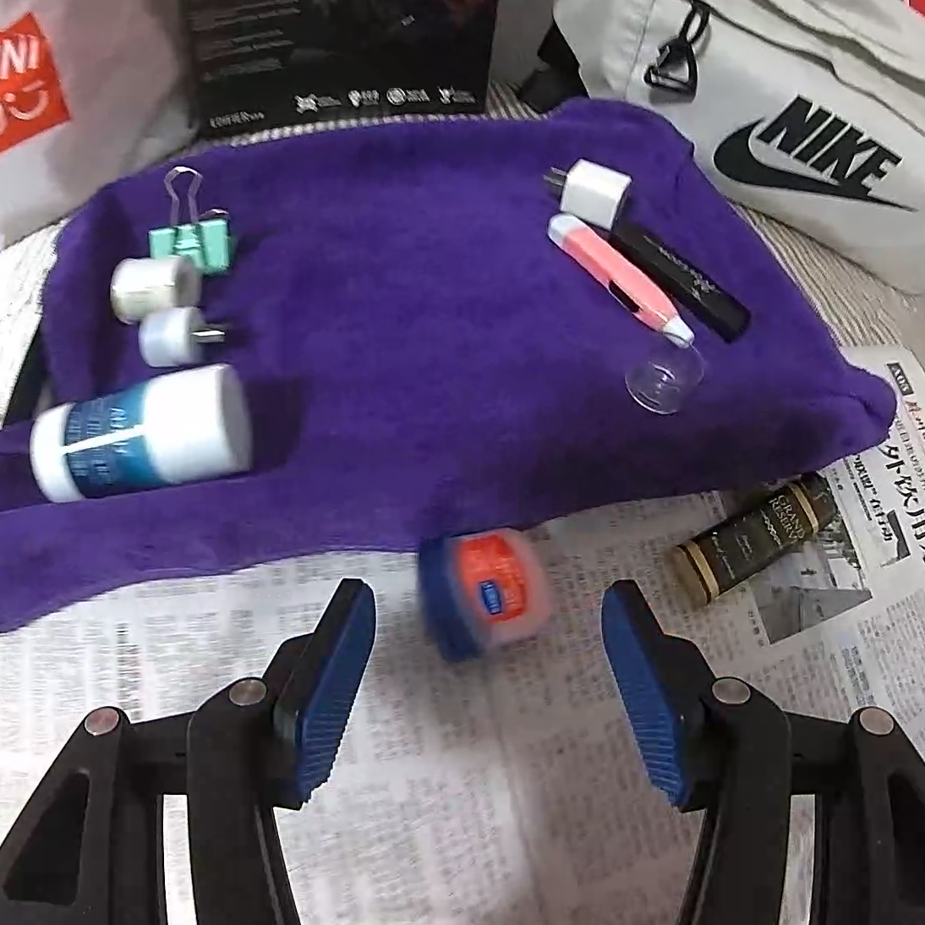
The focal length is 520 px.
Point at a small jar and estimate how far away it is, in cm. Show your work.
Pixel: (484, 582)
Edge pixels: (422, 606), (545, 575)
Apparent size = √((545 − 422)² + (606 − 575)²) = 127 px
Actual size ≈ 3.5 cm
Distance from the camera = focal length × actual size ÷ apparent size = 520 × 3.5 ÷ 127 = 14.3 cm
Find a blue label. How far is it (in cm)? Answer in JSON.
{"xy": [113, 461], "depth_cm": 13.0}
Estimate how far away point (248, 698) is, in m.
0.072
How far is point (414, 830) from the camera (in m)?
0.118
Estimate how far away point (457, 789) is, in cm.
12.6
